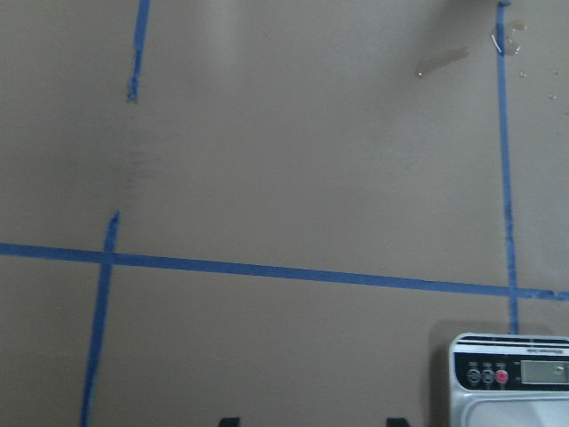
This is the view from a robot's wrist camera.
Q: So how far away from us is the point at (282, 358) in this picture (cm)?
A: The point at (282, 358) sits about 37.4 centimetres away.
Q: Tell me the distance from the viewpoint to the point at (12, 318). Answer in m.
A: About 0.337 metres from the camera.
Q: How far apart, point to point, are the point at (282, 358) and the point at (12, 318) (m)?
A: I'd say 0.228 metres.
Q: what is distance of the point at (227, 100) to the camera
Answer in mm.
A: About 406 millimetres from the camera.
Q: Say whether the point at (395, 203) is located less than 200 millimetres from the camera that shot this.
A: Nope
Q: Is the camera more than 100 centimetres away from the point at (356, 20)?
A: Nope
